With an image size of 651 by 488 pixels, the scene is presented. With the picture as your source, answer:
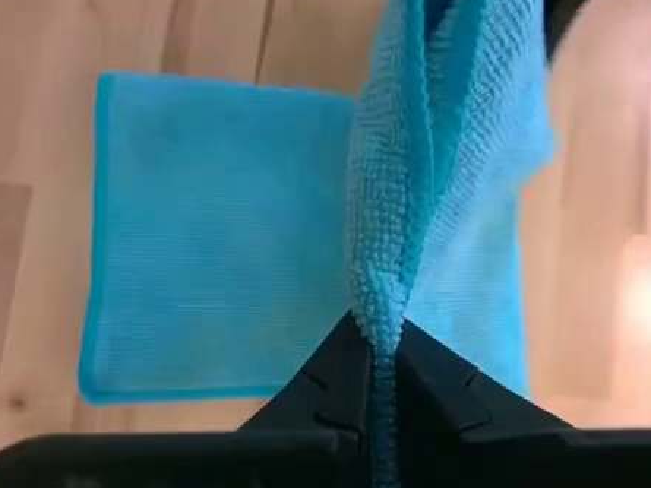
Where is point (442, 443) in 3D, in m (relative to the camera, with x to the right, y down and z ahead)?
(0.016, 0.028, 0.065)

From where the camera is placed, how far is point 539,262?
0.26 m

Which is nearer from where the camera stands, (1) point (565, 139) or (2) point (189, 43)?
(2) point (189, 43)

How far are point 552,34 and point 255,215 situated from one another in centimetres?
14.9

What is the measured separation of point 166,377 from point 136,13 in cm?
16.8

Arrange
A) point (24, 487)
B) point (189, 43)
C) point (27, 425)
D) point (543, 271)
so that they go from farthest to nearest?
point (543, 271) > point (189, 43) > point (27, 425) > point (24, 487)

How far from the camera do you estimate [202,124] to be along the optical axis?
0.22 meters

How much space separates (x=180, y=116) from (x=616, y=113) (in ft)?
0.80

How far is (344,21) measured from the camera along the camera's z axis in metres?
0.24

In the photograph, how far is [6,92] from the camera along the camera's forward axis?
0.694 feet

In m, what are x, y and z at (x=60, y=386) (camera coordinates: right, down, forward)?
(-0.115, 0.062, 0.209)

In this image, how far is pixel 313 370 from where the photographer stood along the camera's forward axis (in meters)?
0.07

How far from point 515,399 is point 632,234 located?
0.842 ft

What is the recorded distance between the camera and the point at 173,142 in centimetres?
22.1

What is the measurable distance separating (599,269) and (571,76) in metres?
0.11

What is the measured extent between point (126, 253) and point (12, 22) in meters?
0.11

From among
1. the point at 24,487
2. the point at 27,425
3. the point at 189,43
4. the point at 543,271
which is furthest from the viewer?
the point at 543,271

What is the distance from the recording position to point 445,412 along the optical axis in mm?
63

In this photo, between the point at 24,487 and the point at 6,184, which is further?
the point at 6,184

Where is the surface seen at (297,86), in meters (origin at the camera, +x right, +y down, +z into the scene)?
(-0.014, -0.078, 0.237)

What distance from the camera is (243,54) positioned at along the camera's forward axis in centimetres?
23.3

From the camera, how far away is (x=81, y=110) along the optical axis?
0.22m

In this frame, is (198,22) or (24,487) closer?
(24,487)
